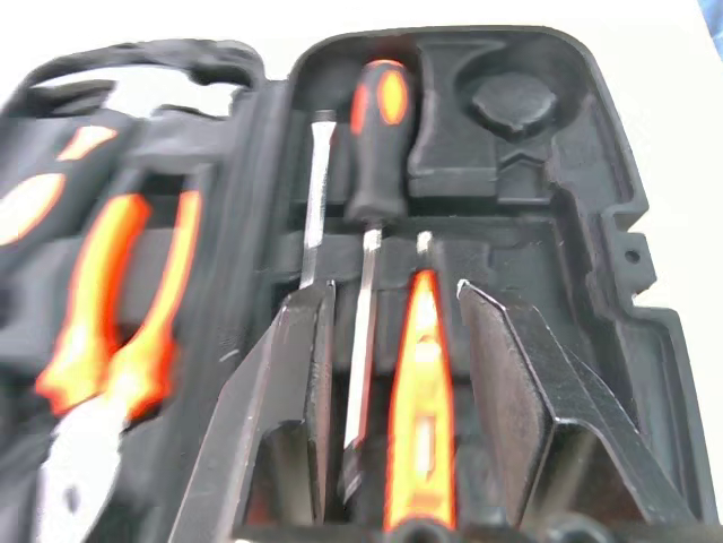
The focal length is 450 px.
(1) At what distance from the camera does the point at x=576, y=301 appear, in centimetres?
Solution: 16.6 centimetres
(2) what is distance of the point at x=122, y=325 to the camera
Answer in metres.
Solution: 0.171 metres
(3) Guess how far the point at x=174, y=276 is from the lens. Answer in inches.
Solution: 6.6 inches
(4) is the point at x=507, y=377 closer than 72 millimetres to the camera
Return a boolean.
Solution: false
